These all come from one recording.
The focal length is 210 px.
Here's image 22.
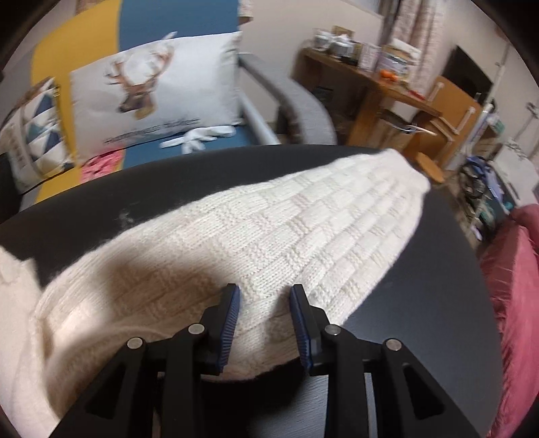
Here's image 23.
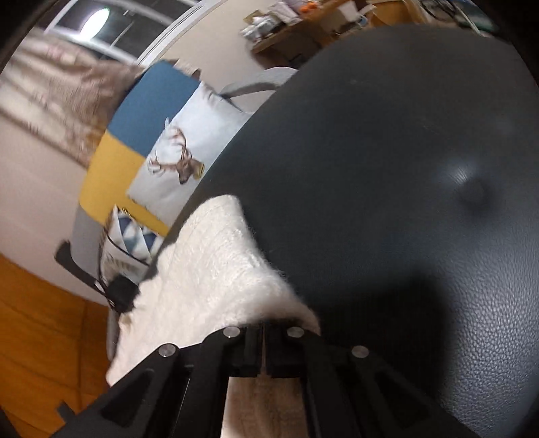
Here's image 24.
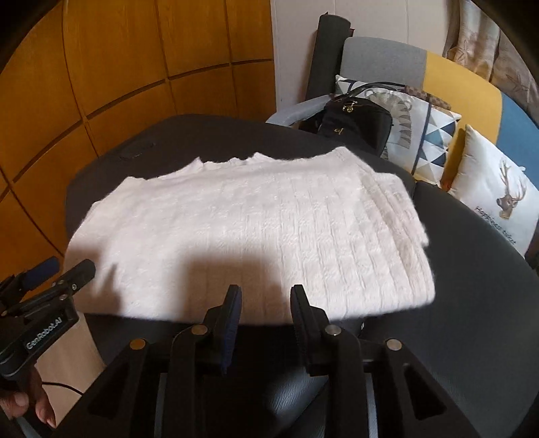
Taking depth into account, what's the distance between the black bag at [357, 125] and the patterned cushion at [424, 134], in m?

Best guess: 0.25 m.

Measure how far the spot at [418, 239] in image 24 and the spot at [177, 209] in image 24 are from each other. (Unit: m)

0.28 m or so.

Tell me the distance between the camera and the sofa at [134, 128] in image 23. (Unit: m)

I'd say 0.62 m.

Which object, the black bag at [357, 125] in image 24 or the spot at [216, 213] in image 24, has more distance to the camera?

The more distant is the black bag at [357, 125] in image 24.

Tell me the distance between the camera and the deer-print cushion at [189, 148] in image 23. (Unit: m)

Close to 0.61 m.

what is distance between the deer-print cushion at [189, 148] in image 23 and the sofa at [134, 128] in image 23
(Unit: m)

They're about 0.31 m apart.

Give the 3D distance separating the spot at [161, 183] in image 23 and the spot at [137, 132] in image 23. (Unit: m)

Roughly 0.28 m in a straight line.

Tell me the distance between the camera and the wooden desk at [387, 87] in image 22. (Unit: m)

It's 0.45 m away.

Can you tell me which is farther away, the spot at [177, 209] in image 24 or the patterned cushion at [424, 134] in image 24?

The patterned cushion at [424, 134] in image 24 lies farther out.

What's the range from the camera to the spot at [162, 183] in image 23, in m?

It's roughly 0.64 m from the lens.

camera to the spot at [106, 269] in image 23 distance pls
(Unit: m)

Around 0.73 m.

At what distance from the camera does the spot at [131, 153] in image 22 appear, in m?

Estimated at 0.44 m.

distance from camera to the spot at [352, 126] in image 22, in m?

About 0.66 m from the camera.

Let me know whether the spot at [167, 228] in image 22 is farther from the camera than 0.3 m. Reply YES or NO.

NO

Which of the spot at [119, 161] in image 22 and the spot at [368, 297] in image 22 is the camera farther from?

The spot at [119, 161] in image 22, by depth.

